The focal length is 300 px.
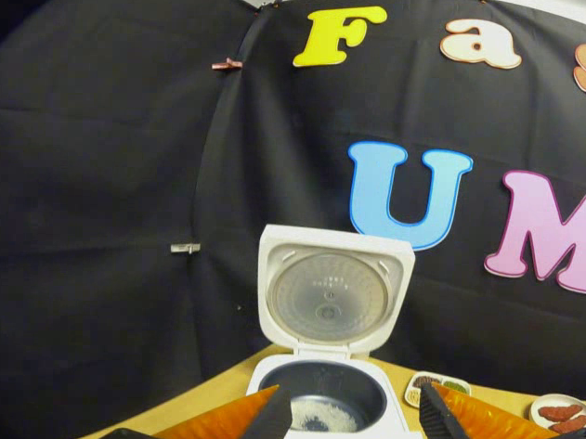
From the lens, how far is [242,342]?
95.5cm

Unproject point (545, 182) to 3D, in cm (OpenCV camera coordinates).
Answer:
(61.0, -13.1, 53.4)

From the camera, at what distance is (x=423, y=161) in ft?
2.334

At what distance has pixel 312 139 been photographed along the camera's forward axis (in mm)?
877

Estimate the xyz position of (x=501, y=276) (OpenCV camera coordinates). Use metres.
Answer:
(0.514, 0.151, 0.595)

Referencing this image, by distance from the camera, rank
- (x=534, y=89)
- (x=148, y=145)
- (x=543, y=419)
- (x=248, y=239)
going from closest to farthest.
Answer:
1. (x=543, y=419)
2. (x=534, y=89)
3. (x=148, y=145)
4. (x=248, y=239)

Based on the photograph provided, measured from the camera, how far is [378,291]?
45.3 cm

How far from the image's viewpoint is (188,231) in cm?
97.4

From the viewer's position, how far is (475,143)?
2.086ft

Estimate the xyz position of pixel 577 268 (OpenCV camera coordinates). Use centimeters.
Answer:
(69.6, 11.5, 47.4)

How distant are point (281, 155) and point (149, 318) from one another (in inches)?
28.54

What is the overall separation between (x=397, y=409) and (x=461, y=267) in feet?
1.525

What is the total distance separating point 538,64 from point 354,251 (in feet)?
2.677

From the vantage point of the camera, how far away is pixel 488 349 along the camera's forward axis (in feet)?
1.925

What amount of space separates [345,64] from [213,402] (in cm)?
108.3

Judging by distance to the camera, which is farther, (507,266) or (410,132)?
(410,132)

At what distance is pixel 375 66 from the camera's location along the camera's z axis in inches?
30.46

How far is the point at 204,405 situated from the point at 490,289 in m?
0.737

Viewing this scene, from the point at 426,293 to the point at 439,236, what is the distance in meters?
0.176

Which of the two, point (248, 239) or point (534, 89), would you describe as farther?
point (248, 239)

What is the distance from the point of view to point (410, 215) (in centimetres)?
73.0

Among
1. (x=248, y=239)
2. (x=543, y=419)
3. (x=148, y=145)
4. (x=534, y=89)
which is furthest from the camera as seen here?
(x=248, y=239)

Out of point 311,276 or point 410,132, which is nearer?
point 311,276
